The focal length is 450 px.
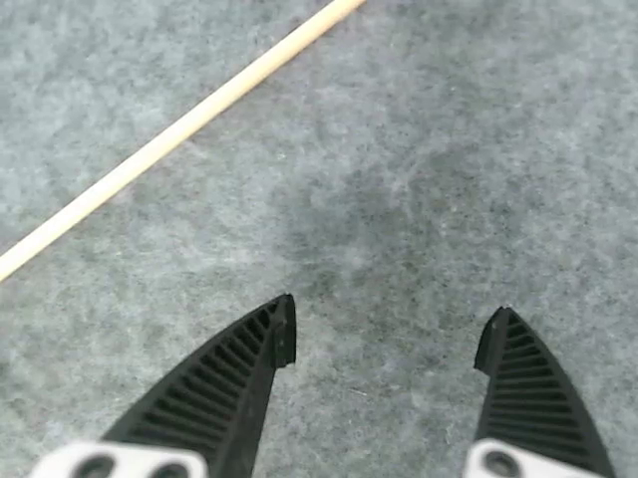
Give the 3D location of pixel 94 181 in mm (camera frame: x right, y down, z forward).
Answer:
(-76, -19, 145)

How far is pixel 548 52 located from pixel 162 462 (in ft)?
0.498

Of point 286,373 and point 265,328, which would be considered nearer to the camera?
point 265,328

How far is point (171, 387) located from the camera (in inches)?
3.54

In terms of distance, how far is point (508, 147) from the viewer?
14.2 cm

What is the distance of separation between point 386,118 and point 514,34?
48 mm

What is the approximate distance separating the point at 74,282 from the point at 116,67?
0.071 m

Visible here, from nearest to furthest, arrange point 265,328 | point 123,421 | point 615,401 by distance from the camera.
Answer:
point 123,421 → point 265,328 → point 615,401

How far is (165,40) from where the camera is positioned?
0.146 metres

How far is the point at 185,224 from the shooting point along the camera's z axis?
14.4 centimetres

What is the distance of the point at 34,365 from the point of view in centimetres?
14.5

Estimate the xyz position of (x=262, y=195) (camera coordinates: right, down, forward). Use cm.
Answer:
(-2.1, -1.4, 14.4)

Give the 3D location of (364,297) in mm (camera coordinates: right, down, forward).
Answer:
(11, 18, 143)

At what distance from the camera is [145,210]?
145 mm

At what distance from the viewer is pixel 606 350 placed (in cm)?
14.0

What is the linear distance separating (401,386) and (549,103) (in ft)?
0.331

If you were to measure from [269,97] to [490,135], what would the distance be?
7.1 centimetres

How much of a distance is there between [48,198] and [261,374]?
3.81 inches

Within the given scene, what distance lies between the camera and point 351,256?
0.469 feet

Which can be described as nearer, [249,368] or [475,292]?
[249,368]

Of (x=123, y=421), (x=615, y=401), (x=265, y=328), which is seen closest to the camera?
(x=123, y=421)

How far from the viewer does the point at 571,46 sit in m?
0.142
